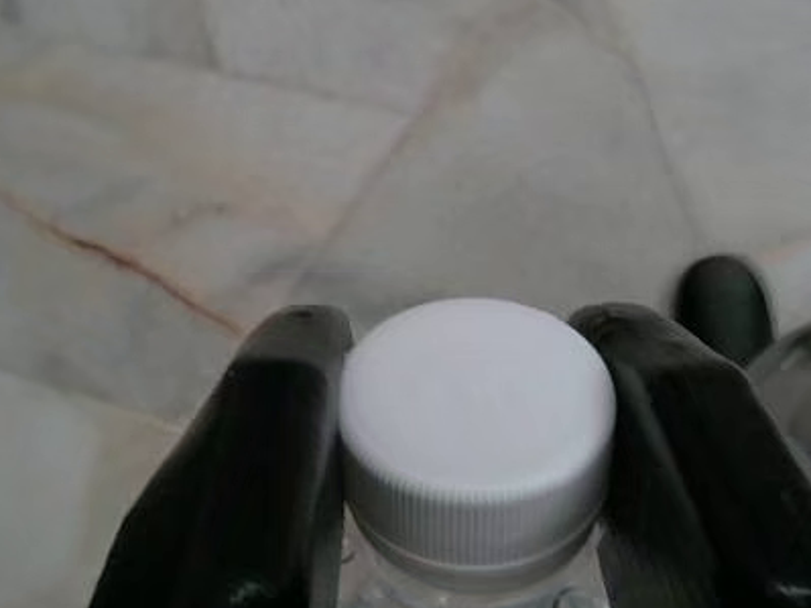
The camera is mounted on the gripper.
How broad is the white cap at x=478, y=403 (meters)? It's about 0.024 meters across.
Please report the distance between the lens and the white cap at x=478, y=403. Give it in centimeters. I'd say 8.0 centimeters.
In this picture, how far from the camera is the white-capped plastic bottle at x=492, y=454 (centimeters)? It's 7.6 centimeters away.
